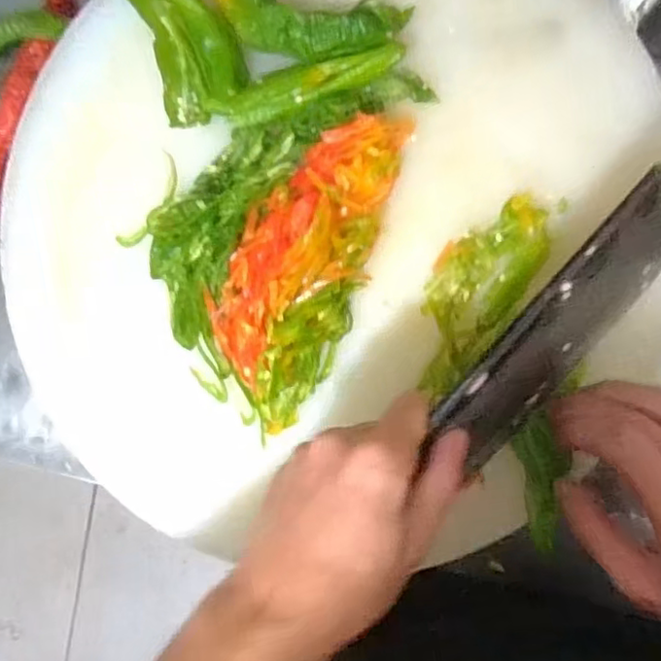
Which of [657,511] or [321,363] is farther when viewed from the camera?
[321,363]

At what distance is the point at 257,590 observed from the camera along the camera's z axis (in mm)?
259

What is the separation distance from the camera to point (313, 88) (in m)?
0.379

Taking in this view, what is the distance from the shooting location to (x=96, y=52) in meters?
0.411

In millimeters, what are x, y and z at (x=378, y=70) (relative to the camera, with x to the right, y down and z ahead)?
(28, -150, 372)

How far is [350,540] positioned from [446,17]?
30.6cm

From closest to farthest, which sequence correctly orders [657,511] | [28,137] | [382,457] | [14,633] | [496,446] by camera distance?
[382,457]
[657,511]
[496,446]
[28,137]
[14,633]

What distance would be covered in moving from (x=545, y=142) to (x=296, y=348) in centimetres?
19.0

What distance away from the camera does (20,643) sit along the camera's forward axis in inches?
57.11

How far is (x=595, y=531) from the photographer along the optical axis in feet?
1.085

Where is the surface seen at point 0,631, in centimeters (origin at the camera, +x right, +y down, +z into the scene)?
(-77.7, 70.8, 145.2)

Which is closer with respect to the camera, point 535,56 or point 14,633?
point 535,56

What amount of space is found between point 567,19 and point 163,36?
23.7cm

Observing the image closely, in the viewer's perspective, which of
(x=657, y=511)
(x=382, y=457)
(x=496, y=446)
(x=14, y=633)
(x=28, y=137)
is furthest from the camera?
(x=14, y=633)

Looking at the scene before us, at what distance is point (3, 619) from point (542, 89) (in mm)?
1627

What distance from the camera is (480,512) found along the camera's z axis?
519mm

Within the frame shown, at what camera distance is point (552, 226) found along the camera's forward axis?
0.373m

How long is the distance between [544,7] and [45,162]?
317 millimetres

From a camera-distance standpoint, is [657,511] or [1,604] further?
[1,604]

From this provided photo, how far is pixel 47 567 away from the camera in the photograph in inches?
58.65

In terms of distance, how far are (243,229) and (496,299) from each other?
0.154m

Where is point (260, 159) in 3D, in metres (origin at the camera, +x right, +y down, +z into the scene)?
(-0.043, -0.103, 0.384)

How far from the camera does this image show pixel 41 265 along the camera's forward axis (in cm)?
41.2
